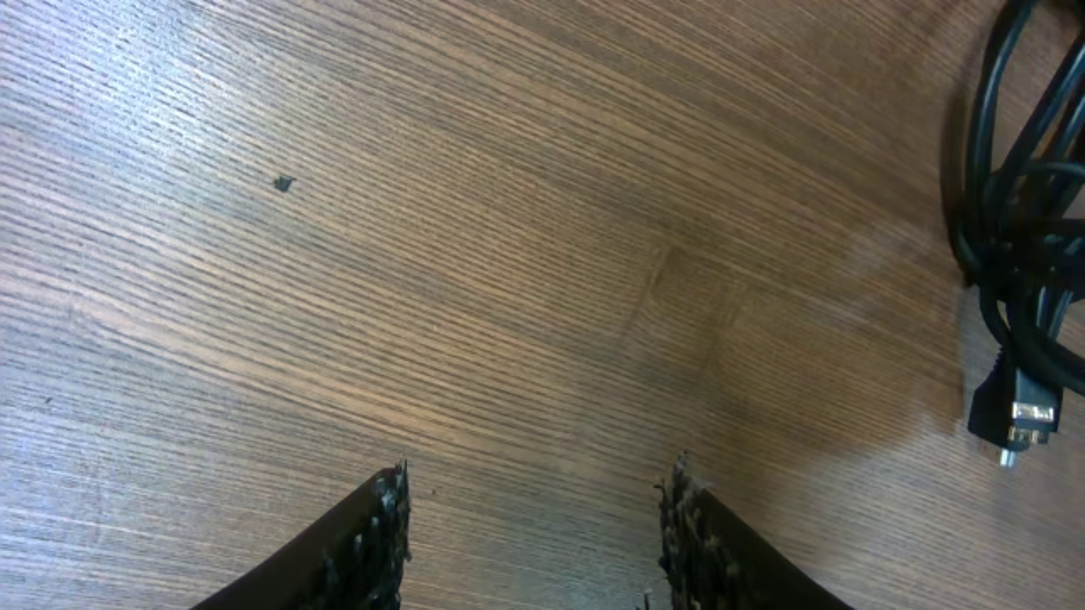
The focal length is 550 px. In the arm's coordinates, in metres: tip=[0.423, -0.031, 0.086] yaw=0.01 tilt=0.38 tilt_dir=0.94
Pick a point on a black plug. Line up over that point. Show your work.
Black plug: pixel (1014, 400)
Where the gripper would land: (473, 361)
Gap right in the picture ~ 0.223 m
Gap up in the picture ~ -0.022 m
Picture right, in the arm's axes = (cos(yaw), sin(yaw)) = (cos(0.01), sin(0.01)) = (1.000, 0.010)
Picture up, in the arm's axes = (-sin(yaw), cos(yaw)) = (-0.010, 1.000)
Move = gap right * picture right + gap up * picture up = 0.223 * (1.000, 0.010) + (-0.022) * (-0.010, 1.000) = (0.223, -0.020) m
Goal = tip + move = (0.423, -0.031) + (0.223, -0.020) = (0.646, -0.051) m
Length of the move = sqrt(0.223**2 + (-0.020)**2) = 0.224 m
Already lined up (within 0.02 m)? 0.224 >= 0.02, so no
